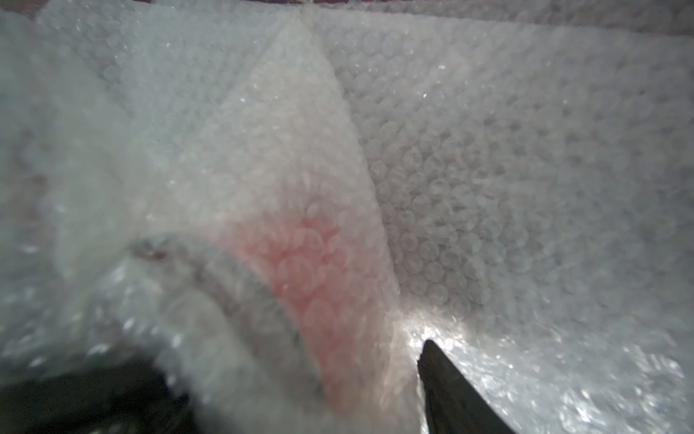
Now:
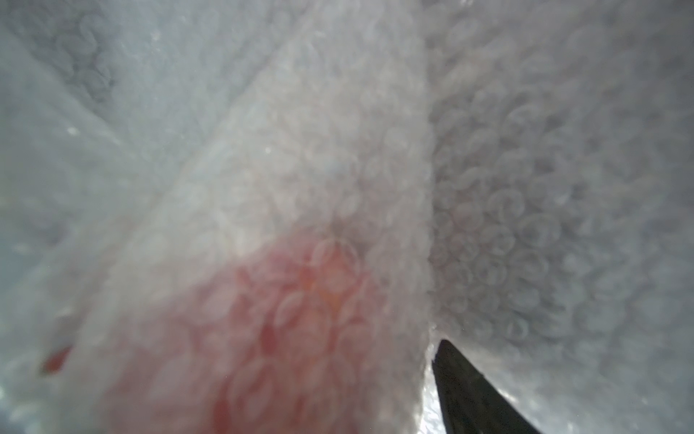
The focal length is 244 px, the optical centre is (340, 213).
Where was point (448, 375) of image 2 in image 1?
on the gripper
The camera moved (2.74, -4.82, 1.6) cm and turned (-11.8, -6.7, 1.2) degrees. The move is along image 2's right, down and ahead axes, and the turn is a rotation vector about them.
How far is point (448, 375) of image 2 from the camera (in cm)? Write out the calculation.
In image 1: it moves with the camera, so can't triangulate
Depth ≈ 8.3 cm
